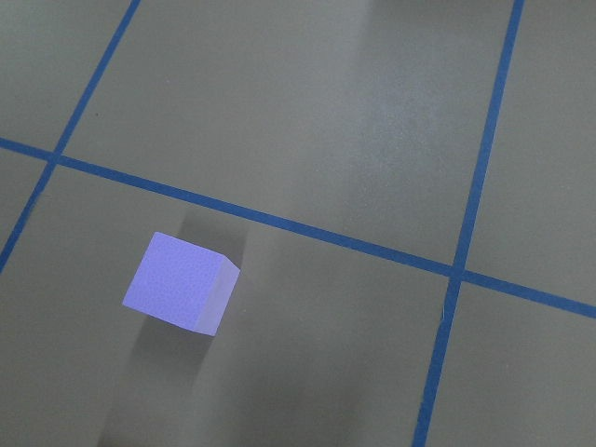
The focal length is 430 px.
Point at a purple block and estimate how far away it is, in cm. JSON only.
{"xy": [182, 283], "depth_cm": 32.6}
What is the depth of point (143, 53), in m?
0.464
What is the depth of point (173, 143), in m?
0.430
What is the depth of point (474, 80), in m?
0.425
